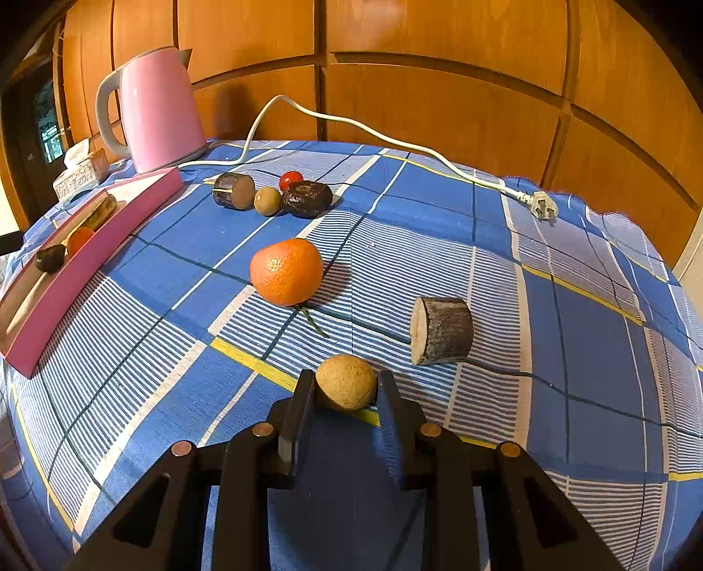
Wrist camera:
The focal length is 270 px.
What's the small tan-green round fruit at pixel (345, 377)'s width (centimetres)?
roughly 2.2 cm
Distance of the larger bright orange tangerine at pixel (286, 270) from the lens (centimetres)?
roughly 13.3 cm
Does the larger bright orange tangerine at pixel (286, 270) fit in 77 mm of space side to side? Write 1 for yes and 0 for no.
1
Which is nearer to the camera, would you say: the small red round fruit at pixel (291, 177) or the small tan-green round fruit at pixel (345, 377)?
the small tan-green round fruit
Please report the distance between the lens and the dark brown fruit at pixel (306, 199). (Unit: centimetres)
roughly 21.1 cm
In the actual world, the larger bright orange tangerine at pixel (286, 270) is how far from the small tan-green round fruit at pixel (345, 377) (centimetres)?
roughly 6.1 cm
